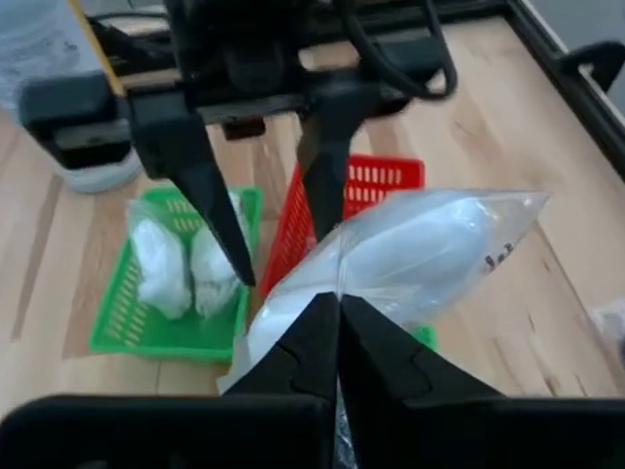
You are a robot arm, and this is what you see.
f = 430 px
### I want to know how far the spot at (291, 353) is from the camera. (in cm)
About 7.2 cm.

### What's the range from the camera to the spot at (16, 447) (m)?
About 0.036 m.

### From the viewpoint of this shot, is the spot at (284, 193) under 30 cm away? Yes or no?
No.

